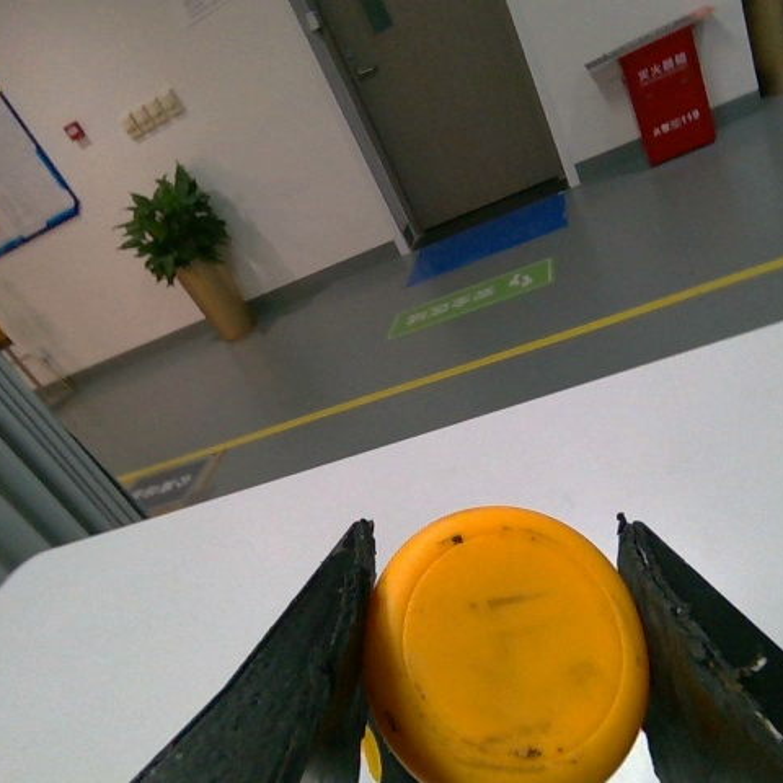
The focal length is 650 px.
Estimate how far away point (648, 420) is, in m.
0.427
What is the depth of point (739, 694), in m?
0.066
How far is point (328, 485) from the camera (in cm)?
54.0
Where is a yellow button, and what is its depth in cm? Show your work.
Pixel: (509, 664)
Endpoints: (366, 645), (643, 645)
Size in the image = 643 - 366 = 277 px
True size ≈ 3.5 cm
Depth = focal length * true size / size in the image = 650 * 3.5 / 277 = 8.2 cm
